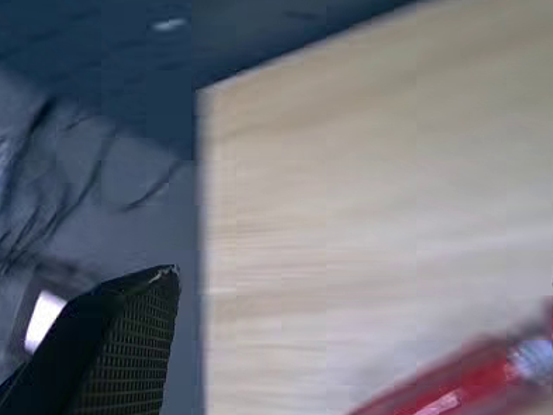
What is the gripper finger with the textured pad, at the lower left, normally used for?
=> It is used for gripping and holding objects.
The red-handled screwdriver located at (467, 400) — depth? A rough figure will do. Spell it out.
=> sixteen centimetres
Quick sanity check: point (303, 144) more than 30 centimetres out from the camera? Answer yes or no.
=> no
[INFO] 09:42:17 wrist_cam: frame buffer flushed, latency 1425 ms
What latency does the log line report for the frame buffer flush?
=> The log line reports a latency of 1425 ms.
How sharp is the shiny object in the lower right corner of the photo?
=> Blurry
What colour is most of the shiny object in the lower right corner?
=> Red
